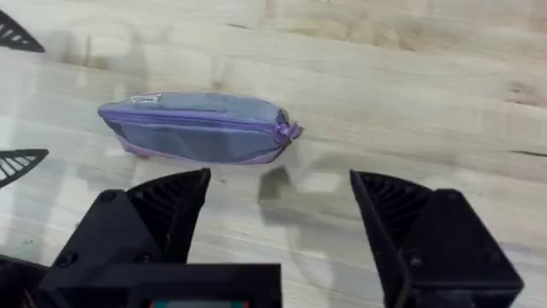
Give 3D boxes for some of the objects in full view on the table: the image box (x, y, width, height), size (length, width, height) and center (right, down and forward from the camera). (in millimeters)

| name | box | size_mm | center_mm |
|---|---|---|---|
| purple pencil case | [98, 92, 205, 72] | [225, 81, 78] | [-82, -32, 386] |

